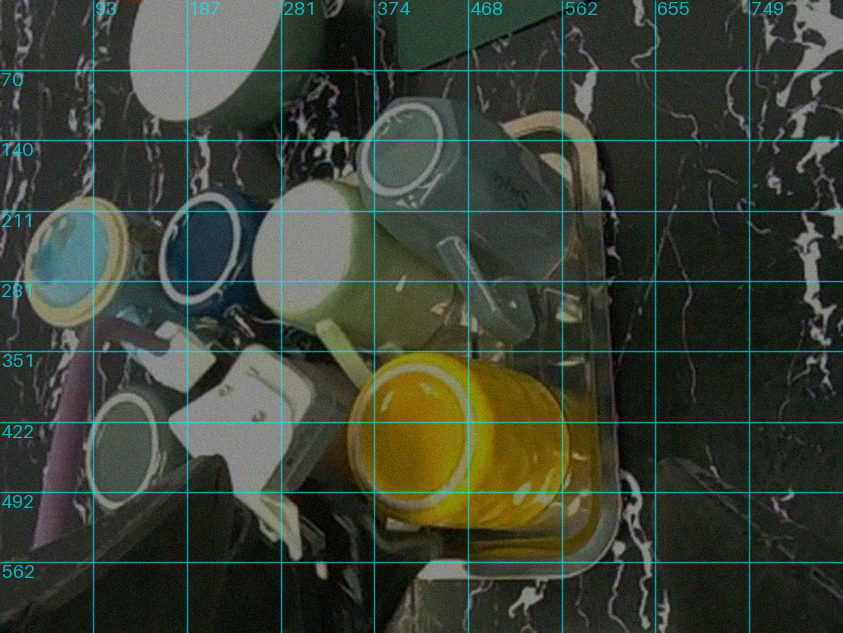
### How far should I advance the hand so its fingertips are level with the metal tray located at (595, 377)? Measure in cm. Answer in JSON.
{"estimate_cm": 19.6}

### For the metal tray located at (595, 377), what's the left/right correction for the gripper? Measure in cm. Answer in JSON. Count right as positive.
{"right_cm": 7.8}

